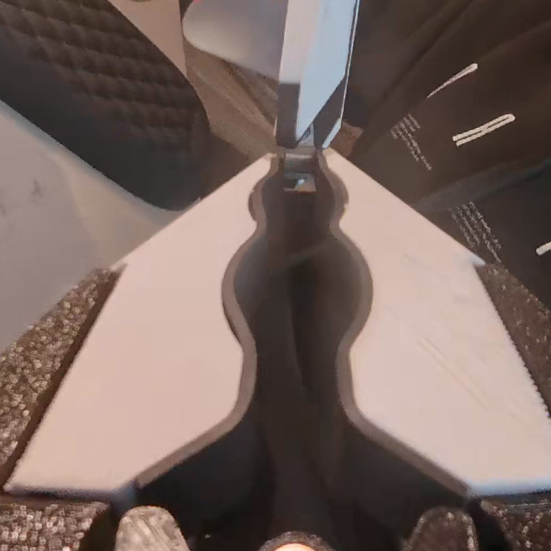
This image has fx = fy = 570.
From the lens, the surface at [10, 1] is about 25.7 centimeters away.
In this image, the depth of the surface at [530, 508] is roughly 6.4 centimeters.
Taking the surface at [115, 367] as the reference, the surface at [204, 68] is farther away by 35.4 centimeters.
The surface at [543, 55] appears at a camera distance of 30.6 centimeters.
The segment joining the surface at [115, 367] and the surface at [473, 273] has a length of 5.8 centimeters.
